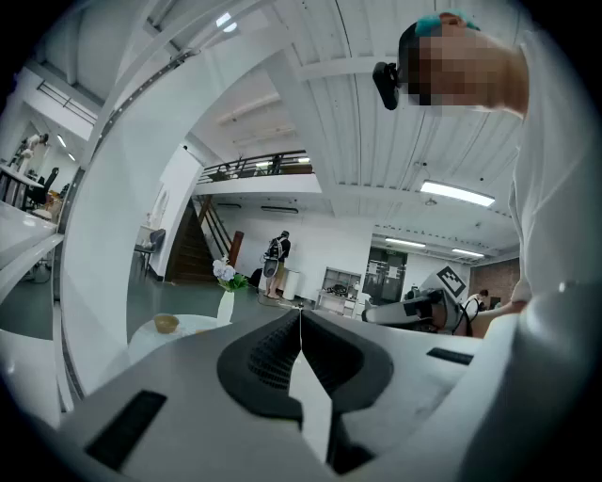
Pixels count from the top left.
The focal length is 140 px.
Operator: Estimate the real-world distance between the spot at pixel (x=269, y=113) and the spot at pixel (x=224, y=265).
1. 508 cm
2. 1089 cm
Robot: 1.
Operator: How far is the spot at pixel (x=212, y=183) from where the picture was taken?
1. 408 cm
2. 201 cm
3. 826 cm
Robot: 1.
Operator: Estimate the distance from the camera to the spot at pixel (x=356, y=278).
1. 693 cm
2. 317 cm
Robot: 2.
Operator: The spot at pixel (x=375, y=330) is it farther from camera than the spot at pixel (x=224, y=265)?
1. No
2. Yes
Robot: 1.
Operator: I'm wondering how far the spot at pixel (x=375, y=330) is from the spot at pixel (x=356, y=278).
1. 345 cm
2. 494 cm
Robot: 1.
Operator: Tell me the distance from the camera to the spot at pixel (x=304, y=214).
1. 400 cm
2. 857 cm
Robot: 1.
Operator: From this vantage point, how far off is the spot at pixel (x=269, y=113)?
1. 83 cm
2. 733 cm
3. 354 cm
4. 171 cm
Robot: 3.
